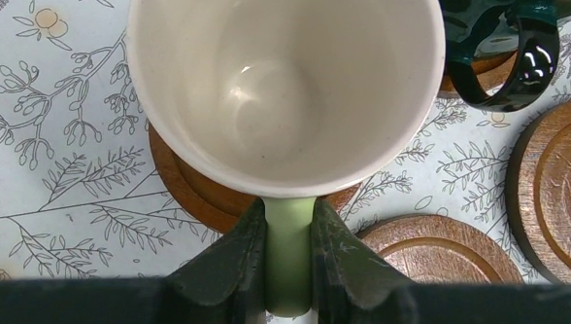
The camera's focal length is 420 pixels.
For this image, is the point at (204, 192) less than 13 cm away from the camera? Return a boolean.
=> False
For this image, is the point at (487, 260) less than 50 cm away from the camera? Return a boolean.
=> True
For this image, is the point at (567, 151) less than 30 cm away from the camera? Return a boolean.
=> True
